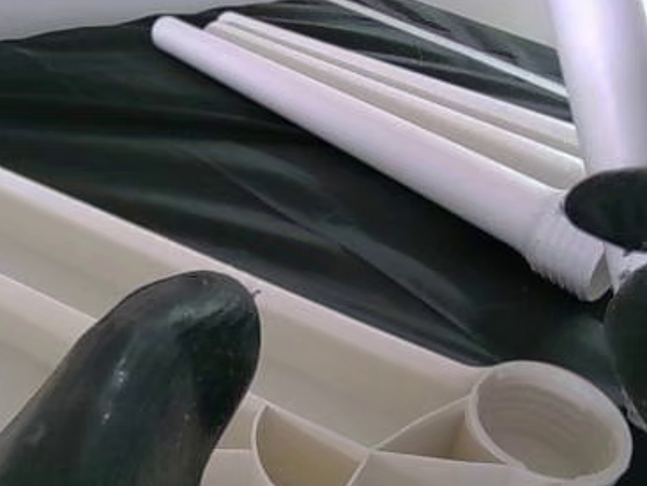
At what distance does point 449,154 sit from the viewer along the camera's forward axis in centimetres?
43.3

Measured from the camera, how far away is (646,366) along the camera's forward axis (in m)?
0.087

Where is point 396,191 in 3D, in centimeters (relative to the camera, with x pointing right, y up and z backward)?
(4.8, 3.3, -46.2)

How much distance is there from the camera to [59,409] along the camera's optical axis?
0.213 ft

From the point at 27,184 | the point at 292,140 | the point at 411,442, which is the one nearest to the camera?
the point at 411,442

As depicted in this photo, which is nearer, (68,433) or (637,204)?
(68,433)

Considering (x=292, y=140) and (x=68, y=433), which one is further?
(x=292, y=140)

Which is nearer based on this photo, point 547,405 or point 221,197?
point 547,405

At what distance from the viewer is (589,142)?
294 millimetres

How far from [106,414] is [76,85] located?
20.30 inches

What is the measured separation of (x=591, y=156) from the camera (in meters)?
0.294

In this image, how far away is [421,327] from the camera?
34.9 cm

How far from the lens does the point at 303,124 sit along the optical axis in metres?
0.516

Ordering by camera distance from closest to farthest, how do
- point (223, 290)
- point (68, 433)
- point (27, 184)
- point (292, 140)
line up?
point (68, 433), point (223, 290), point (27, 184), point (292, 140)

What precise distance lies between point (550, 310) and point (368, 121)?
181mm

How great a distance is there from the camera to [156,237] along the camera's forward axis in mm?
340

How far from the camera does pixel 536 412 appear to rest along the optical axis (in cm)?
26.0

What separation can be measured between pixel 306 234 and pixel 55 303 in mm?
157

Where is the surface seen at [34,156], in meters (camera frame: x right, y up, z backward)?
(-0.180, 0.054, -0.465)

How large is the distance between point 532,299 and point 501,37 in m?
0.524

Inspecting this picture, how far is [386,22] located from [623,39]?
1.784 feet

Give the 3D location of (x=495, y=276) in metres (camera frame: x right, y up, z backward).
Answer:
(0.095, -0.018, -0.388)
